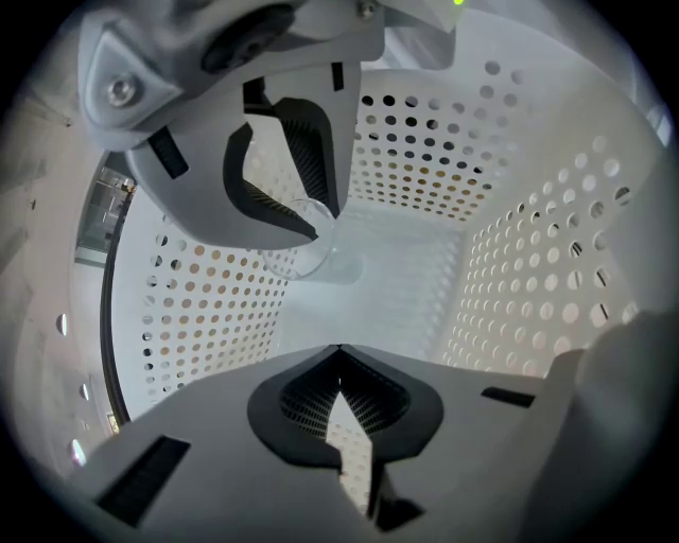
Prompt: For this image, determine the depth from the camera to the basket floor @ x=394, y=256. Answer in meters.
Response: Somewhere near 0.216 meters.

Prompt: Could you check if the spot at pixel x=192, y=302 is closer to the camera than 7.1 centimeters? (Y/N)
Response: N

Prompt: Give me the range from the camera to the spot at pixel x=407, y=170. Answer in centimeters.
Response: Around 13.9 centimeters.

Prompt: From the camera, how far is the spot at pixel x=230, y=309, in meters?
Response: That's 0.156 meters.

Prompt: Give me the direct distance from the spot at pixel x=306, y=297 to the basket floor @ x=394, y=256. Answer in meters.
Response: Just about 0.144 meters.

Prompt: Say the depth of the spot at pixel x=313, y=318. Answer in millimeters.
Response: 235 millimeters, roughly.

